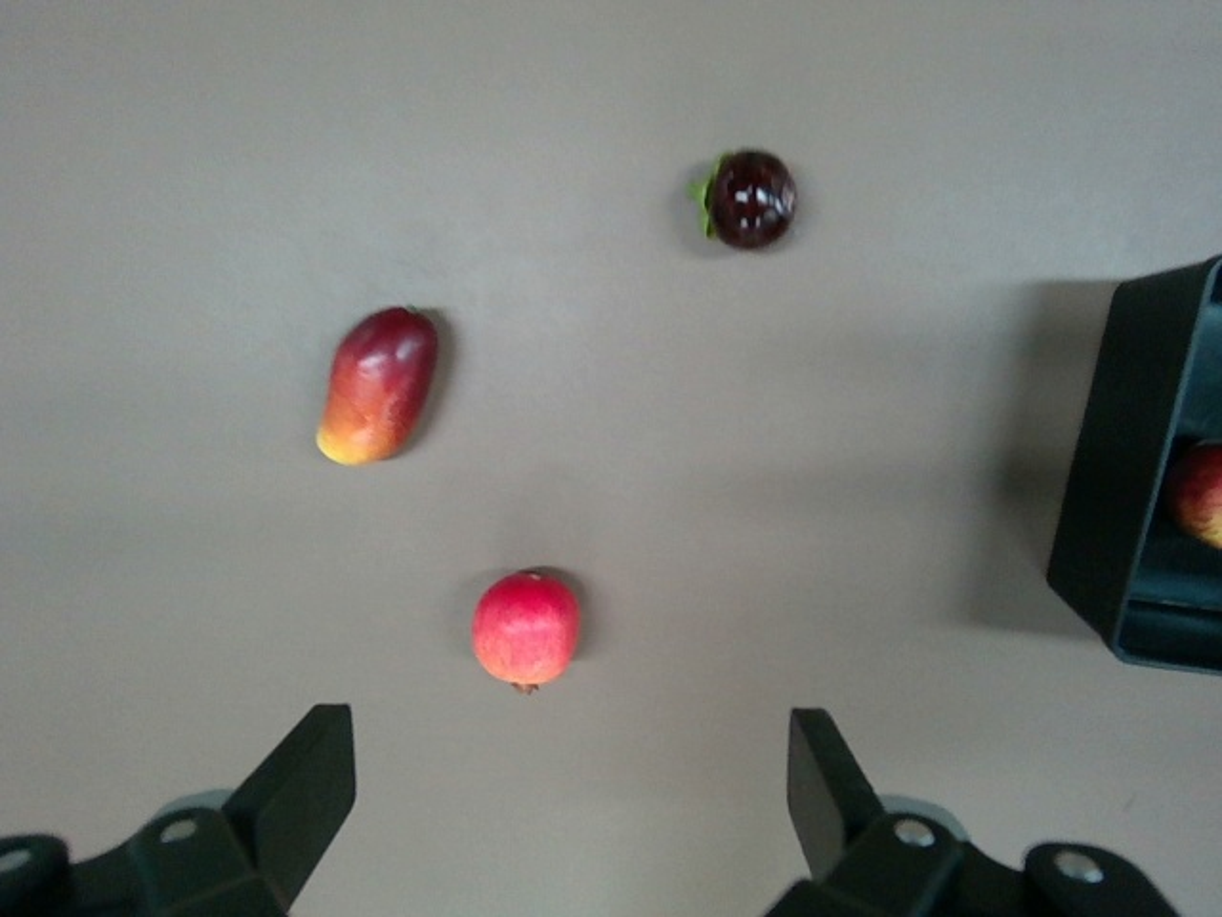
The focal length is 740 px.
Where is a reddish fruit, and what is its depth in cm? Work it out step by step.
Location: (384, 363)
Edge pixels: (359, 462), (398, 308)
Size in pixels = √((398 - 359)² + (462 - 308)²) = 159 px
True size ≈ 11.0 cm
Distance = focal length · true size / size in pixels = 740 · 11.0 / 159 = 51.2 cm
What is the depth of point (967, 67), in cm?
47.5
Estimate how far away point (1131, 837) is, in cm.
57.1
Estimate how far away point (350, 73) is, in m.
0.507
